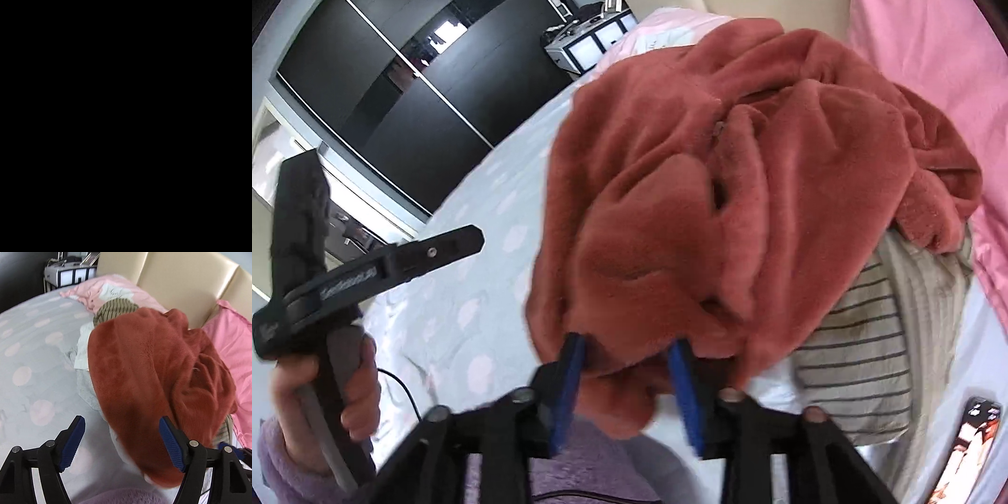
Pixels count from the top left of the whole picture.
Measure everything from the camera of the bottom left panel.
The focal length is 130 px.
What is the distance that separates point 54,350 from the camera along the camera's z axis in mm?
388

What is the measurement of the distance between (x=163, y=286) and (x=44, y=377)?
73.0 cm

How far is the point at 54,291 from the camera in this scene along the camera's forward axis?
2.129 feet

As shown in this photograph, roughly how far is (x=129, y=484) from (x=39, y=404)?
1.015ft

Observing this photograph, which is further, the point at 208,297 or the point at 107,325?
the point at 208,297

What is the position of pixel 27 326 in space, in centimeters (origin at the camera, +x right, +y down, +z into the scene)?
(-44.5, -24.2, 42.7)

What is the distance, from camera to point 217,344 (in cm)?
41.6

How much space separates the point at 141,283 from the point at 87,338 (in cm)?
60.6

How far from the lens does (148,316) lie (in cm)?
27.7

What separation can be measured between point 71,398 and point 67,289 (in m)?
0.795

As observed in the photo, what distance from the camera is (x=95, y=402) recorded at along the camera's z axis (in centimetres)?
32.7

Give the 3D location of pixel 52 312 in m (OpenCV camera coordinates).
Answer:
(-0.359, -0.330, 0.508)

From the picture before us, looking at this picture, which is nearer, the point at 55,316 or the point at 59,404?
the point at 59,404

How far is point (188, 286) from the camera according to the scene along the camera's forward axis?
0.476 m

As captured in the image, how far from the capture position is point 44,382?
32.1 cm

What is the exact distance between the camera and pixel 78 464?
235 mm

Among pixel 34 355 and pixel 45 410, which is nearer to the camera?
pixel 45 410
